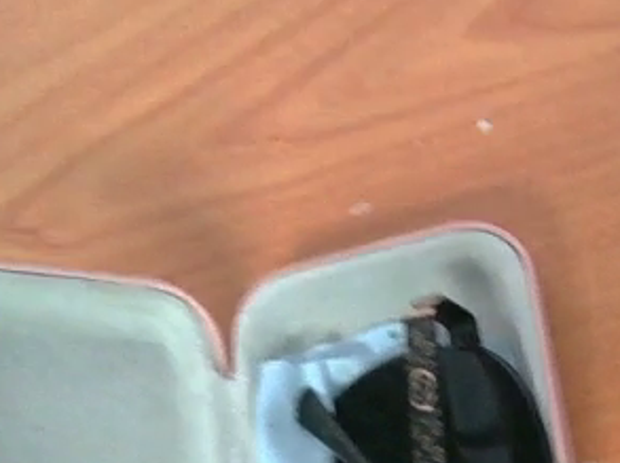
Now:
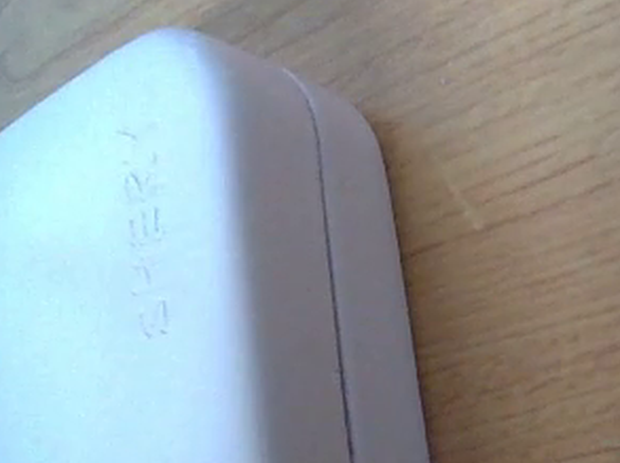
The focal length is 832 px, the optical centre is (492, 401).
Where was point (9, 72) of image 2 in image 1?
[40, 236]
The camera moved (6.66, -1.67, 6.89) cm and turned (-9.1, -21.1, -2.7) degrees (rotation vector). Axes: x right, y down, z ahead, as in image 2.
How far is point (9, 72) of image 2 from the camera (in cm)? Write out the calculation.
Same point in image 1: (40, 236)
Lens distortion: too large to triangulate
Depth by eye ≈ 16.7 cm
